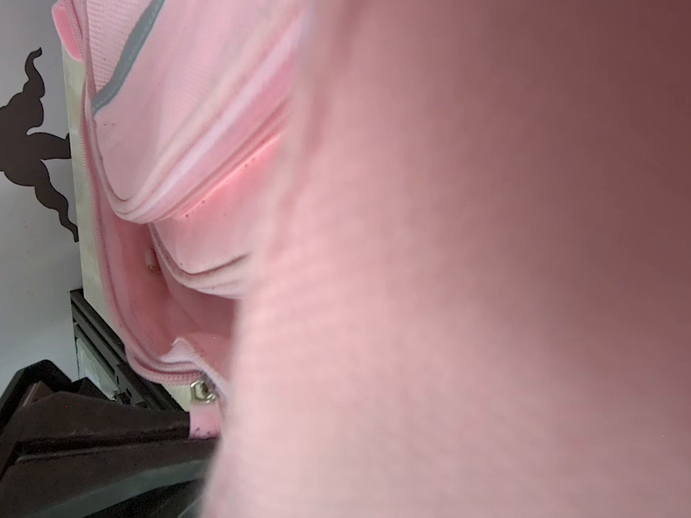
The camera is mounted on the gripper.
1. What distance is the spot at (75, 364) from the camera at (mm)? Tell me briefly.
That's 641 millimeters.
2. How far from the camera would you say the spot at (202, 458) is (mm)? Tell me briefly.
Around 145 millimeters.
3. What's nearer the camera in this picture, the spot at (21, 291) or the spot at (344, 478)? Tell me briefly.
The spot at (344, 478).
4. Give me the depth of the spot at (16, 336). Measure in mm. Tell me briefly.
The camera is 570 millimeters from the spot at (16, 336).
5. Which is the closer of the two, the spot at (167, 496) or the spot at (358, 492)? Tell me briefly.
The spot at (358, 492).
